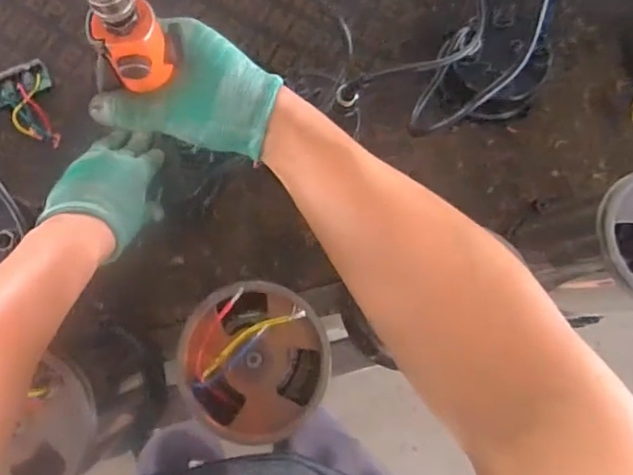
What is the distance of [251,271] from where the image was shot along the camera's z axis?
621mm

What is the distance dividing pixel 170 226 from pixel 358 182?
13.66 inches

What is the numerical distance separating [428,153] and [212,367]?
0.392 m

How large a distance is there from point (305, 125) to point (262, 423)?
0.230m

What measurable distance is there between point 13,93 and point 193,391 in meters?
0.454

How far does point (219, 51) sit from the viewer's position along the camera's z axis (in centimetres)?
33.7

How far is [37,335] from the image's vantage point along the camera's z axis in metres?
0.350

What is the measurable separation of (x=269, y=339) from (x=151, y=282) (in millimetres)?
241

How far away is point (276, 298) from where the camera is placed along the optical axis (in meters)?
0.424

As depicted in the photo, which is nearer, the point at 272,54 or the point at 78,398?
the point at 78,398

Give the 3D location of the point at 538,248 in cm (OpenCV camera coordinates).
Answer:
(24.6, 0.8, 63.4)

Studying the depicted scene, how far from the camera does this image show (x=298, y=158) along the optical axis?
34.6 cm

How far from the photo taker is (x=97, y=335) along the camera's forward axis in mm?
591

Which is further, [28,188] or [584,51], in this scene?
[584,51]

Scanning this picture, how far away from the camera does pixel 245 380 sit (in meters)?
0.423

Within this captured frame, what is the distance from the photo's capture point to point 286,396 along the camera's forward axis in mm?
423

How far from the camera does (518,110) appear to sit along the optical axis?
64.4cm

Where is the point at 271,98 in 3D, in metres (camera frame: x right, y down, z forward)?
(-0.031, -0.092, 0.339)

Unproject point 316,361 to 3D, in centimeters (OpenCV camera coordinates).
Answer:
(-0.3, 9.3, 42.5)

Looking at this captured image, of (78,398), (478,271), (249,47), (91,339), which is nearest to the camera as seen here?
(478,271)

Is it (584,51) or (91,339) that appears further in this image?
(584,51)

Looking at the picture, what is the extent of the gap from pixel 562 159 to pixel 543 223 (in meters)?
0.105

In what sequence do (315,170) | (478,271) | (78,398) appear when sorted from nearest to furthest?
(478,271) < (315,170) < (78,398)
